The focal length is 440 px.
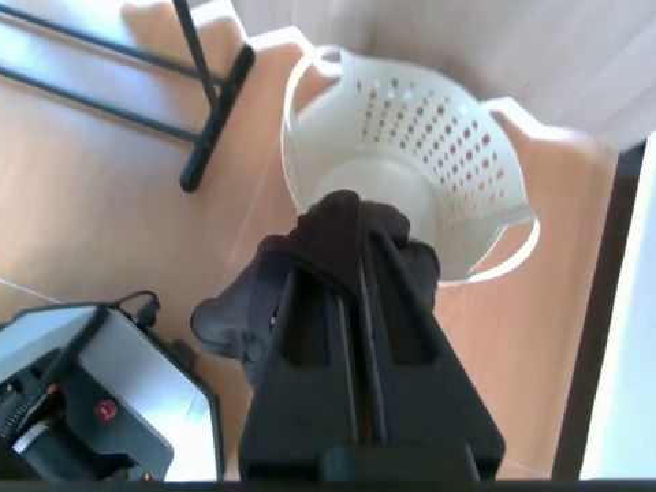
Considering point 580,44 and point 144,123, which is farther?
point 144,123

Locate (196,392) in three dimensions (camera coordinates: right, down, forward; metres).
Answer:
(-0.222, 0.249, 0.737)

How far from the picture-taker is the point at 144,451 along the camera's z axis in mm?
721

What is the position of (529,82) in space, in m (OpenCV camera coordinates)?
(0.448, -0.363, 0.998)

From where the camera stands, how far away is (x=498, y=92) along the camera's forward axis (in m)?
1.06

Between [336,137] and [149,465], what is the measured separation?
724mm

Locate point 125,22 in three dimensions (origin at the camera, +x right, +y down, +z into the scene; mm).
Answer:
(-544, -600, 1157)

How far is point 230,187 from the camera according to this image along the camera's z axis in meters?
1.08

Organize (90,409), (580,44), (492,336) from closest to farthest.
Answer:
1. (90,409)
2. (580,44)
3. (492,336)

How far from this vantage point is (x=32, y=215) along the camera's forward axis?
1035 mm

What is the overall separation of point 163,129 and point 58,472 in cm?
76.9

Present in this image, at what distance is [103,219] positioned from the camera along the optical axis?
104.4 centimetres

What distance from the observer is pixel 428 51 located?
3.282 feet

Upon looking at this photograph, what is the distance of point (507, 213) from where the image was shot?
0.76 metres

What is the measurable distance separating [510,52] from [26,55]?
119.6 cm

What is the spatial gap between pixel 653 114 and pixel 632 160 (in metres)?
0.15

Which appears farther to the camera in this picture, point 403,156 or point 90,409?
point 403,156

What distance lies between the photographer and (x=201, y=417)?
730 mm

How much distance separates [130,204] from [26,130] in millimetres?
344

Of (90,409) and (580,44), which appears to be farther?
(580,44)

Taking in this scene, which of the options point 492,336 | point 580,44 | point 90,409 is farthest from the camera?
point 492,336

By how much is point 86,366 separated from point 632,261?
3.638 ft

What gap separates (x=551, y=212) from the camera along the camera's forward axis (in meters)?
1.10
